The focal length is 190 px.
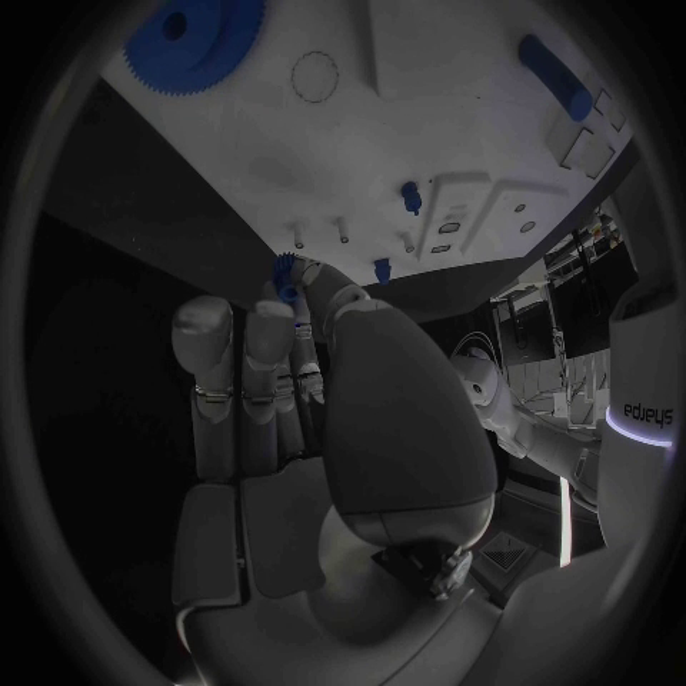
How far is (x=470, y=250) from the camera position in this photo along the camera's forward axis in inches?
8.28

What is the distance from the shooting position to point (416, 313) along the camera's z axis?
0.520 meters

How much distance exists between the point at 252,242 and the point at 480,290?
50.3 cm

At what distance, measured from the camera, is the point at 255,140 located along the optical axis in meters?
0.082

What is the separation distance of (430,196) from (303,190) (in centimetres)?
10.8

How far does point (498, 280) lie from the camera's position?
34.3 cm

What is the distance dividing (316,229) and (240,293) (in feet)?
0.479

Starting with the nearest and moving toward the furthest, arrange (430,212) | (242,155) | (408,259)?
(242,155), (430,212), (408,259)

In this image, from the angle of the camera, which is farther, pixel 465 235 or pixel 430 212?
pixel 465 235

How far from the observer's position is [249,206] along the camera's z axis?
0.124m

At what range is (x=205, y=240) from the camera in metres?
0.143

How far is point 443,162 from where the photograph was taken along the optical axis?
0.351ft

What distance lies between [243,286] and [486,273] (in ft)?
1.404

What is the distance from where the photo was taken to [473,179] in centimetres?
11.3

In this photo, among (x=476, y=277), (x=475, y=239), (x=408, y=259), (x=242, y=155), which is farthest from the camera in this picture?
(x=476, y=277)

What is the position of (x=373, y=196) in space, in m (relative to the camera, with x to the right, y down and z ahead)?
(0.029, -0.095, 0.139)

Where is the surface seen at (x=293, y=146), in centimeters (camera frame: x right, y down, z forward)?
(-2.7, -9.5, 9.2)

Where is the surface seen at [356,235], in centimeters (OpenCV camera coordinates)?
(1.8, -8.6, 18.3)

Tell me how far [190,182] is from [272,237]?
0.083m

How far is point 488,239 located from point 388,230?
0.139 meters

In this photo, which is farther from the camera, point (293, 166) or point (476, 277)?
point (476, 277)

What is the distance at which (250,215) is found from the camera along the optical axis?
0.433 feet

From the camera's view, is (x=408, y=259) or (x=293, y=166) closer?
(x=293, y=166)
